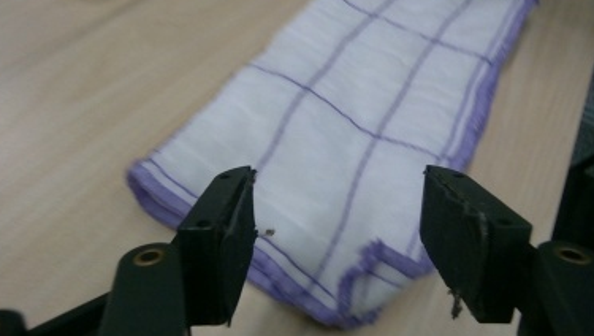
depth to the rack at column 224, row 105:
Not in view.
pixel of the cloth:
column 349, row 159
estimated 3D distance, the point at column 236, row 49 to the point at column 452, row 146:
0.142 m.
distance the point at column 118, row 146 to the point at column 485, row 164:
0.188 m.
